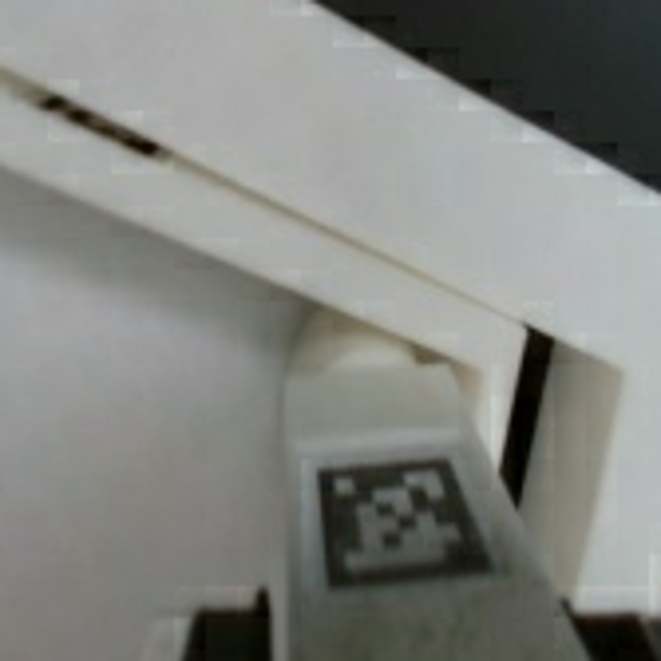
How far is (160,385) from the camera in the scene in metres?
0.14

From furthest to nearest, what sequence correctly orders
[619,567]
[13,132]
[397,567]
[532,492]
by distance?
[532,492], [619,567], [13,132], [397,567]

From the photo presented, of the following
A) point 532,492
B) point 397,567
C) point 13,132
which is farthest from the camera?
point 532,492

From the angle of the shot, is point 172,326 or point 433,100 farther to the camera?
point 172,326

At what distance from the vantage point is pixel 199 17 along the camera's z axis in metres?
0.10

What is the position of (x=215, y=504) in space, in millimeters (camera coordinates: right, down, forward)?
(-25, 22, 140)

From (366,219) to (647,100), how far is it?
77 mm

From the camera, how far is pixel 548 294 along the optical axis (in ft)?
0.37

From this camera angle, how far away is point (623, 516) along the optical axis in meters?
0.12

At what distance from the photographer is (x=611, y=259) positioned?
11.3cm

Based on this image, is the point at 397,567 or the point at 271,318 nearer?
the point at 397,567

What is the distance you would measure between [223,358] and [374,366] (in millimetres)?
39

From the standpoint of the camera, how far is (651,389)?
0.387 ft

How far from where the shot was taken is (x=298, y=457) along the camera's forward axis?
8.7cm

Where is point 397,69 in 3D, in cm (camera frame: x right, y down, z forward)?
(1.1, -2.5, 10.4)

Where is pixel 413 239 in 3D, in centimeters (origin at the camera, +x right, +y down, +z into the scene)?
(1.5, -0.9, 10.9)

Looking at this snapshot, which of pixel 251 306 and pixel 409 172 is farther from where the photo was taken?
pixel 251 306

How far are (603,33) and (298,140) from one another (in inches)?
3.03

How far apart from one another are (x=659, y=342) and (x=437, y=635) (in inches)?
3.00

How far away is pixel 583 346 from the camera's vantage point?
11.5 cm

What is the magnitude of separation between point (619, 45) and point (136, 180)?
10.5cm

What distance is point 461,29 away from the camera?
5.32 inches

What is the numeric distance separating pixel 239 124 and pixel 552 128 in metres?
0.07
